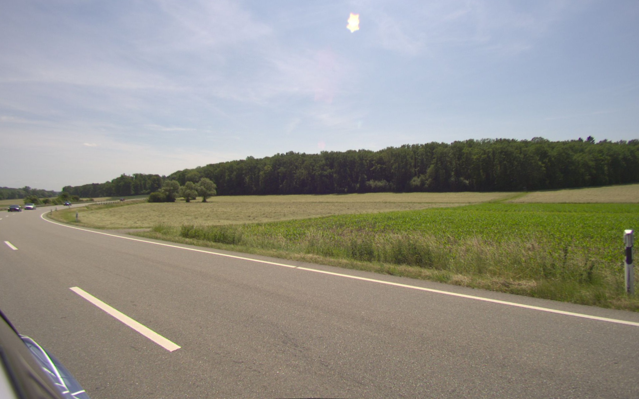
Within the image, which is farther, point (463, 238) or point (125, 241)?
point (463, 238)

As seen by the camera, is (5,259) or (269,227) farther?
(269,227)

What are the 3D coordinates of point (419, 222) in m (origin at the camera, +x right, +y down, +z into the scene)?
(8.53, 1.91, 27.07)

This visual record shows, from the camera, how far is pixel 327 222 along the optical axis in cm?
2771

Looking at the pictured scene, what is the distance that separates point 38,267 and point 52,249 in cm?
408

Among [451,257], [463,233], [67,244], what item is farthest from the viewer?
[463,233]

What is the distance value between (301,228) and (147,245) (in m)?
13.4

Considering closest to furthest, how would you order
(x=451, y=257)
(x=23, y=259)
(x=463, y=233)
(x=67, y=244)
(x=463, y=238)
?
(x=451, y=257) < (x=23, y=259) < (x=67, y=244) < (x=463, y=238) < (x=463, y=233)

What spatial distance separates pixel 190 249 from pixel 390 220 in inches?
810

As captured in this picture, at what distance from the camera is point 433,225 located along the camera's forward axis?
80.9ft

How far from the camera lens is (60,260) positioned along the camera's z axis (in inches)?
360

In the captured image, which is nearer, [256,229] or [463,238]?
[463,238]

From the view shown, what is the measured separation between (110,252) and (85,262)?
74.1 inches

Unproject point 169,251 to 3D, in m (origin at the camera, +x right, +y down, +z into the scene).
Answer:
(-4.64, 1.67, 10.66)

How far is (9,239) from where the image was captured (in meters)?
15.4

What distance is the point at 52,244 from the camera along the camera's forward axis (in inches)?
524

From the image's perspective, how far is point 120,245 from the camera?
40.6ft

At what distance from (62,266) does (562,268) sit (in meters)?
11.5

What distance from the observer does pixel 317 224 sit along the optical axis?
29.2 meters

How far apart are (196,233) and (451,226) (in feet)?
56.6

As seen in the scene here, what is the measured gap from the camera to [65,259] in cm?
915

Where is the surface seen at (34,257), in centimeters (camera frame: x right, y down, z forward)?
(-820, 169, 972)

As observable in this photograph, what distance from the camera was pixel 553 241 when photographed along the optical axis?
15819mm
